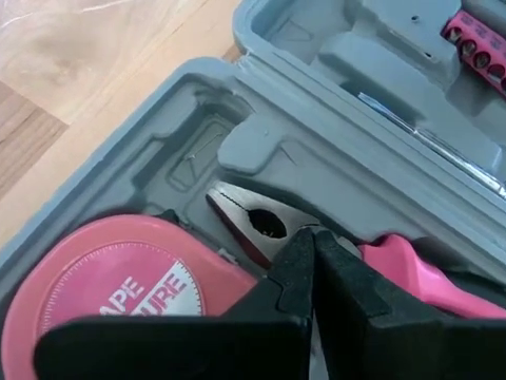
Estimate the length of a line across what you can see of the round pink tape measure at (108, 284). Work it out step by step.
Real size ~ 5.4 cm
Edge pixels: (6, 321), (210, 249)
Size in pixels = sqrt((210 - 6)**2 + (321 - 249)**2) = 216 px
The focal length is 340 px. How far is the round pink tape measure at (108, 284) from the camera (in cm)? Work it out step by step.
Depth = focal length * real size / size in pixels = 340 * 5.4 / 216 = 8.5 cm
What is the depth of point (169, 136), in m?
0.108
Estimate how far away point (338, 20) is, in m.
0.139
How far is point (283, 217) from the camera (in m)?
0.101
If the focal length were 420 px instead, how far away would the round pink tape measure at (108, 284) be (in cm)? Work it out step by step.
Depth = focal length * real size / size in pixels = 420 * 5.4 / 216 = 10.5 cm
